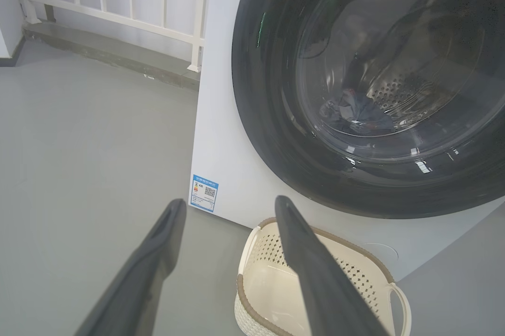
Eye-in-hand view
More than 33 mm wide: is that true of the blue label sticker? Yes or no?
Yes
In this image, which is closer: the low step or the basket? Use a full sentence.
In the comparison between the low step and the basket, the closer to the camera is the basket.
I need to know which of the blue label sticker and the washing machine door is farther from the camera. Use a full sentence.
Of the blue label sticker and the washing machine door, the one sitting further away is the blue label sticker.
